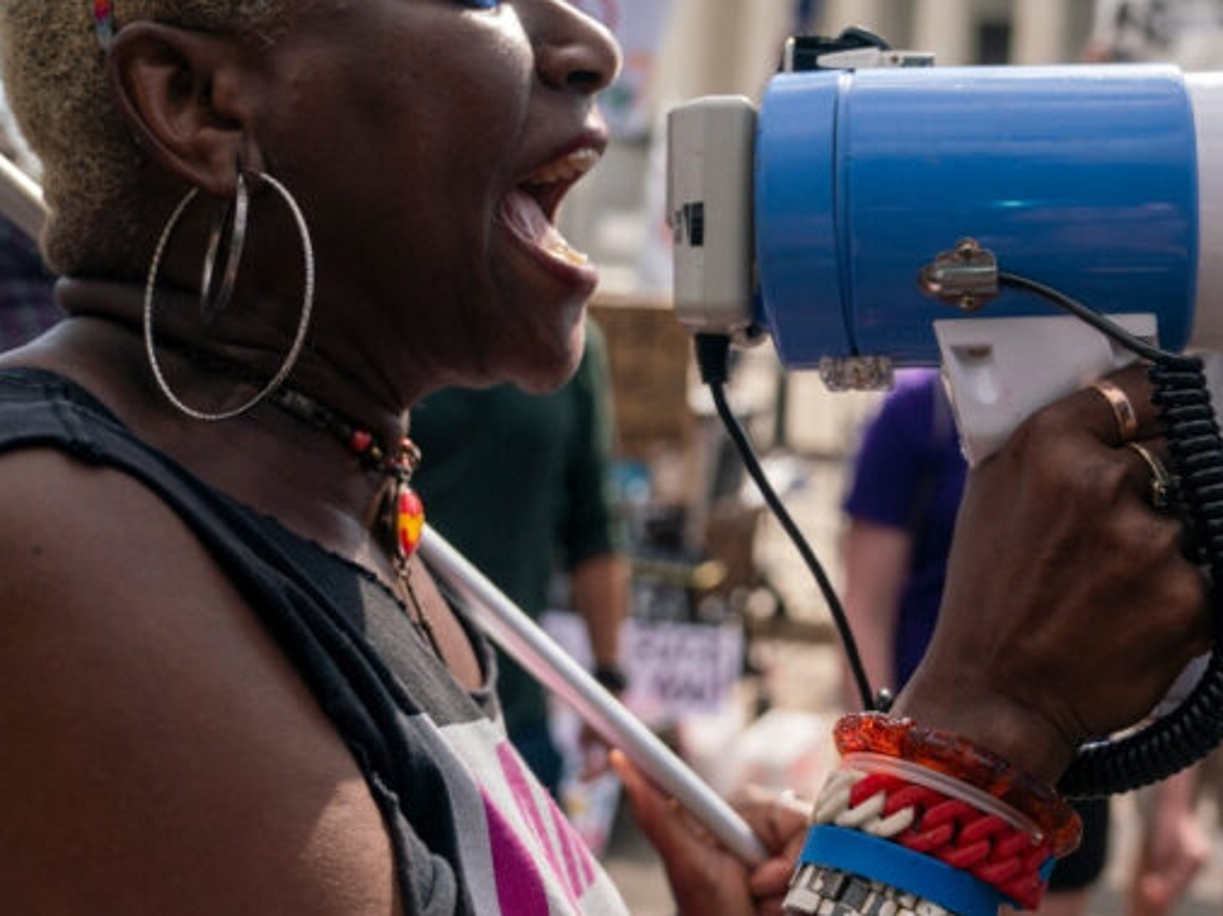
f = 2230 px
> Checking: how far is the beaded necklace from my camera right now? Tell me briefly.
Around 79.8 cm.
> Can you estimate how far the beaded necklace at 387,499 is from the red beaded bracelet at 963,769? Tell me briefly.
25.4 cm
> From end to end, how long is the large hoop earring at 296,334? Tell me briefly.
Around 7.9 cm long.
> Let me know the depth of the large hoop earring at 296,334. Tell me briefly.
Roughly 73.5 cm from the viewpoint.
